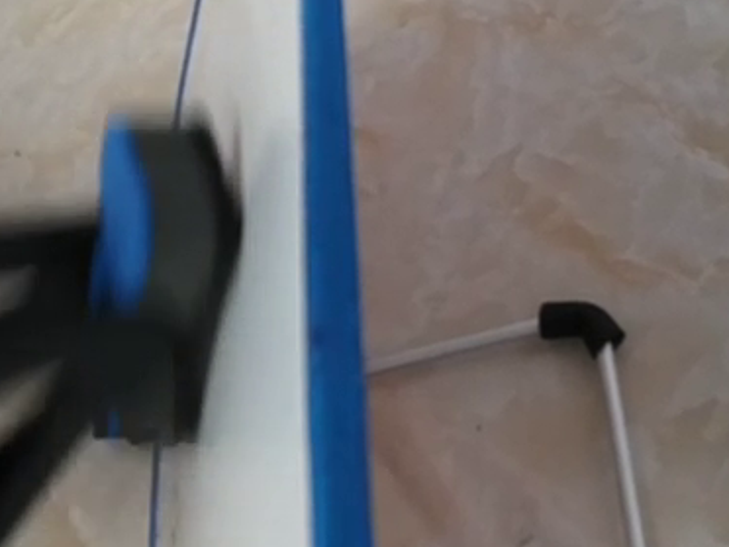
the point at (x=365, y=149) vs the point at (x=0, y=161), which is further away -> point at (x=0, y=161)
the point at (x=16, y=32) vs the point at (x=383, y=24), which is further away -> point at (x=16, y=32)
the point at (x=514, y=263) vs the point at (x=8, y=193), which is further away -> point at (x=8, y=193)
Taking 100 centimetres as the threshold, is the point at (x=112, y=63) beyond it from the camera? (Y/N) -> N
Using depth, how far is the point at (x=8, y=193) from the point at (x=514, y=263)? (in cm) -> 24.6
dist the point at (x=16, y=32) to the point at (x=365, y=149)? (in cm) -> 24.7
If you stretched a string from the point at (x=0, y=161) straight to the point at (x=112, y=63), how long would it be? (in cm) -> 7.1
